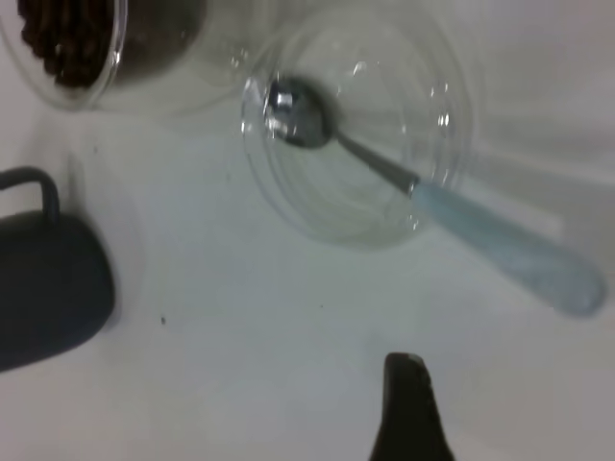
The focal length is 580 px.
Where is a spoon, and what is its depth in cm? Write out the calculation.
Location: (300, 114)
Endpoints: (268, 95), (604, 299)
Span in pixels = √((604 - 268)² + (299 - 95)²) = 393 px
Real span ≈ 14.2 cm
Distance = focal length · real span / span in pixels = 580 · 14.2 / 393 = 21.0 cm
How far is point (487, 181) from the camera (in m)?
0.188
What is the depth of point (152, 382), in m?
0.381
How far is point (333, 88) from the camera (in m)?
0.218
